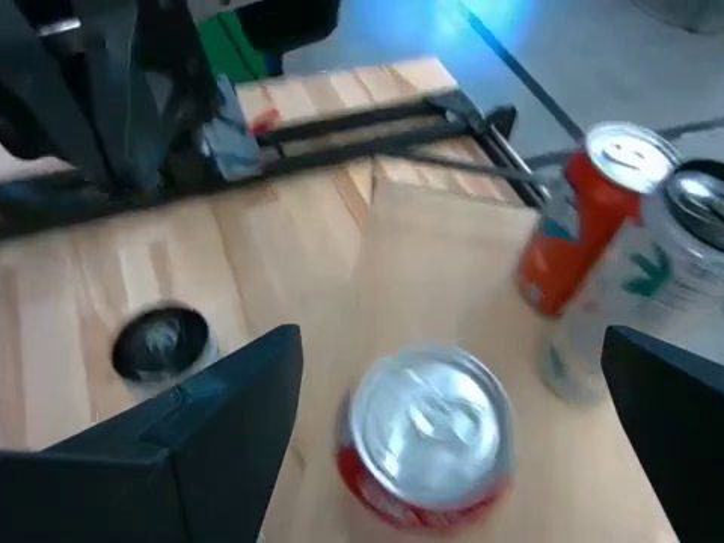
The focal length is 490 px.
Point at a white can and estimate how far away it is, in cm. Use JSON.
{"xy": [682, 258], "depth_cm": 19.0}
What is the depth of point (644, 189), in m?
0.244
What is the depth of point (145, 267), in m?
0.489
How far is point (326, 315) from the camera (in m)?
0.483
